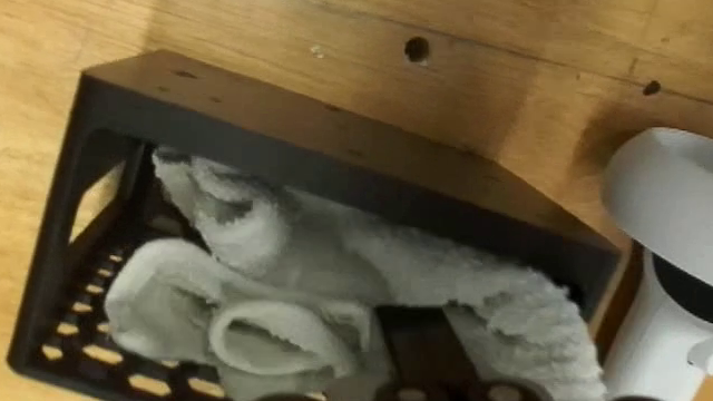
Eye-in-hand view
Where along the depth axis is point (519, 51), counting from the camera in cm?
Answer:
approx. 32.2 cm
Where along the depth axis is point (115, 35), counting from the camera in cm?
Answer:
approx. 30.8 cm
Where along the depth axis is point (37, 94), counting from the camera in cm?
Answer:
approx. 31.0 cm
